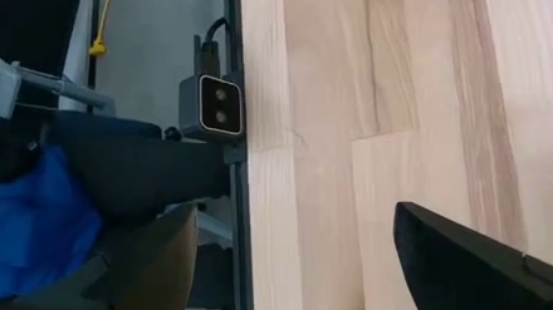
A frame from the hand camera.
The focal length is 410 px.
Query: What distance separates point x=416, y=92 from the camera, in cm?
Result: 26.0
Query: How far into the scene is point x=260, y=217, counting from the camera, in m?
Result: 0.320
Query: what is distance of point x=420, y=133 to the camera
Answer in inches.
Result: 10.1
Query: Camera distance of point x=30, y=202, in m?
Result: 0.741
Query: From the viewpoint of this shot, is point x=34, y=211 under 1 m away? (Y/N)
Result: Y
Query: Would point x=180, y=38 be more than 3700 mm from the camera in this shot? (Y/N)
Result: N
